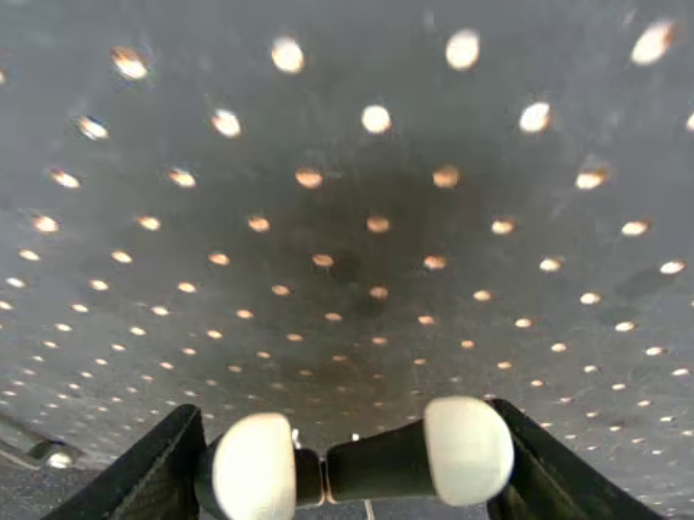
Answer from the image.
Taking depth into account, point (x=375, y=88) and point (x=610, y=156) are 4.6 centimeters apart.
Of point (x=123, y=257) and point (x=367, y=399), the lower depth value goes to point (x=123, y=257).
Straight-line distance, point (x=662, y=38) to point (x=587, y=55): 1.0 centimeters.
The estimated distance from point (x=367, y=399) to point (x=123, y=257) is 10.9 centimeters.
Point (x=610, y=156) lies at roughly 8.9 centimeters from the camera.
